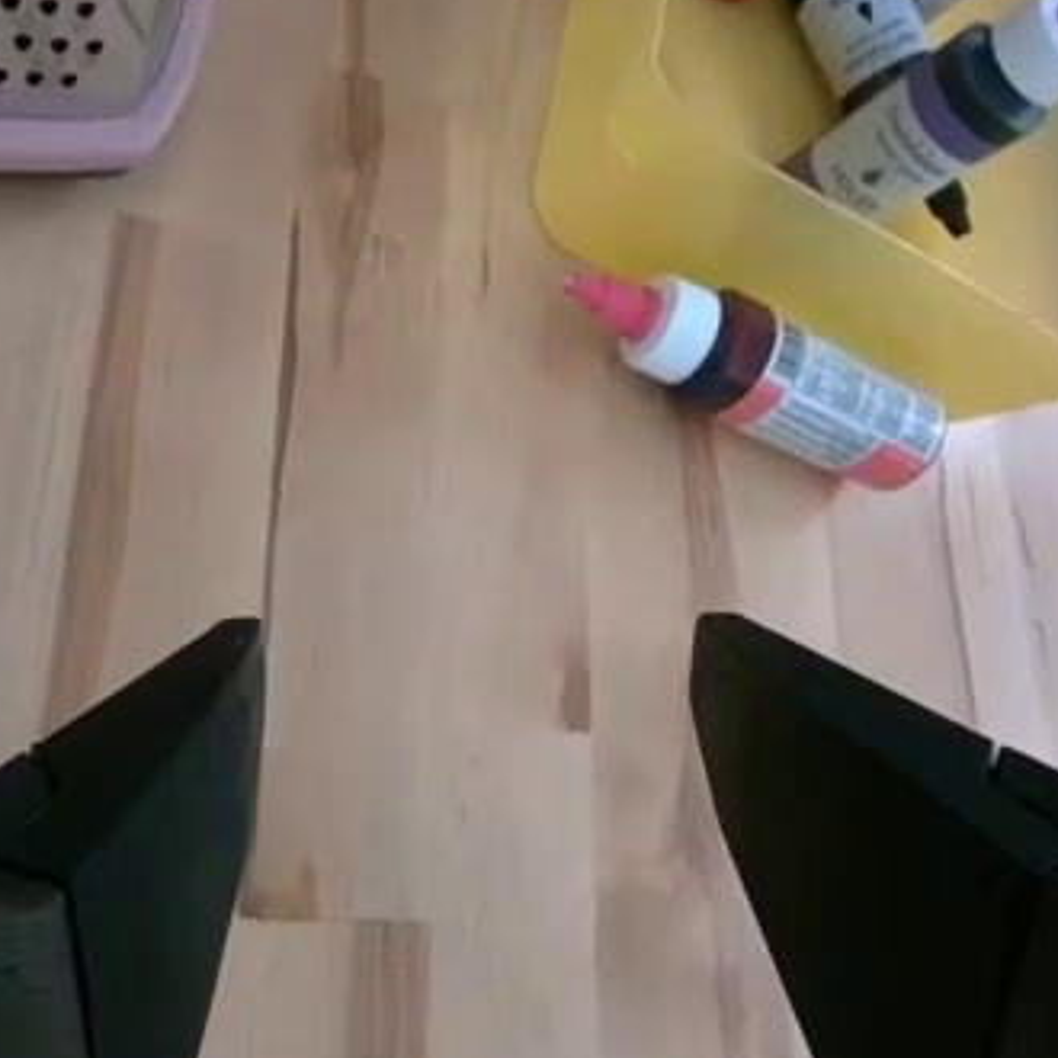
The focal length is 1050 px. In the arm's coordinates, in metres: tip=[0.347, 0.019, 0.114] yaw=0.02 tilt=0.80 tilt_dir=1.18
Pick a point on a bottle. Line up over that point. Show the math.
Bottle: at (713, 344)
Where the gripper would land: (223, 781)
Gap right in the image: about 0.120 m
Gap up in the image: about 0.116 m
Image right, in the arm's axes = (cos(yaw), sin(yaw)) = (cos(0.02), sin(0.02)) = (1.000, 0.020)
Image up, in the arm's axes = (-sin(yaw), cos(yaw)) = (-0.020, 1.000)
Move = gap right * image right + gap up * image up = 0.120 * (1.000, 0.020) + 0.116 * (-0.020, 1.000) = (0.118, 0.118) m
Goal = tip + move = (0.347, 0.019) + (0.118, 0.118) = (0.465, 0.137) m
Distance to move = sqrt(0.118^2 + 0.118^2) = 0.167 m
Lined up already (within 0.02 m)? 0.167 >= 0.02, so no
